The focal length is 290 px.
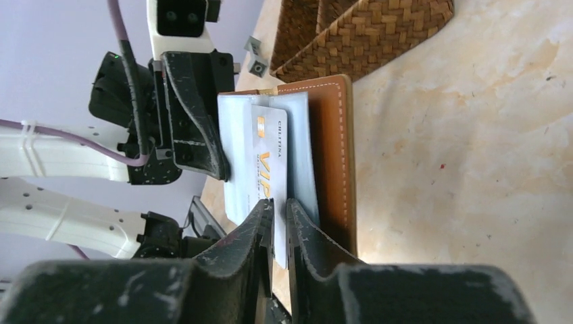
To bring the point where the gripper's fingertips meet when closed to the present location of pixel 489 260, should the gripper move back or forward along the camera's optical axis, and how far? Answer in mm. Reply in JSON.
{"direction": "forward", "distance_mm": 31}

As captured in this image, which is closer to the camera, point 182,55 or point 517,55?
point 517,55

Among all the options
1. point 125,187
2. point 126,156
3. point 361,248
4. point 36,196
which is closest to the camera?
point 361,248

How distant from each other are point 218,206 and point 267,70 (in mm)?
309

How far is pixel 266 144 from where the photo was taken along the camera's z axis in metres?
0.152

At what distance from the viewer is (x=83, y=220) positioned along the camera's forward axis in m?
0.411

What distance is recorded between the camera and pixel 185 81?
0.245 meters

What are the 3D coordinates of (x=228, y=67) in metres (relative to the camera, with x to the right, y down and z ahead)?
(-0.053, -0.088, 0.268)

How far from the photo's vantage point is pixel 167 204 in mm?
800

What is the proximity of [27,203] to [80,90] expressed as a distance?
383mm

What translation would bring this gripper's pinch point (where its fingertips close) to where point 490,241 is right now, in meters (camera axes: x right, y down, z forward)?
(0.133, 0.029, 0.033)

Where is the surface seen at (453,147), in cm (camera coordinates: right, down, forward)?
(12.6, -1.3, 22.1)

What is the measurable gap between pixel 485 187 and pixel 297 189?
141mm

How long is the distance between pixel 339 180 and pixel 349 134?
0.063 feet

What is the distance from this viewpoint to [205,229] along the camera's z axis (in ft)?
2.132

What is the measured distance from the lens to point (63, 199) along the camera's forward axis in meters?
0.413

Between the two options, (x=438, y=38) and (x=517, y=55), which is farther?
(x=438, y=38)

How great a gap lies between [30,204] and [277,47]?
384 mm

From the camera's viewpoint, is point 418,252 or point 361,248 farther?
point 361,248

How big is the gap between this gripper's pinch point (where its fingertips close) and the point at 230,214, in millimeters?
87

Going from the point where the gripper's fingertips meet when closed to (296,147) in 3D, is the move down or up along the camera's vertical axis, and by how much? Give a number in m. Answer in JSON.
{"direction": "up", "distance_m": 0.028}

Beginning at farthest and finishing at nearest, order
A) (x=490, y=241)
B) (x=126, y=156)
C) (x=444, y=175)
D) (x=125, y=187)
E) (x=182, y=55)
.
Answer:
1. (x=125, y=187)
2. (x=126, y=156)
3. (x=182, y=55)
4. (x=444, y=175)
5. (x=490, y=241)

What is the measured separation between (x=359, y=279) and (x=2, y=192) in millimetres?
496

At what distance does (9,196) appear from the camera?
369 millimetres

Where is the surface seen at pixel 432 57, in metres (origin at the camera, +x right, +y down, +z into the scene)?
(0.130, -0.095, 0.258)

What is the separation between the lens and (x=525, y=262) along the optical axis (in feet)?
0.541

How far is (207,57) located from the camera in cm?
26.4
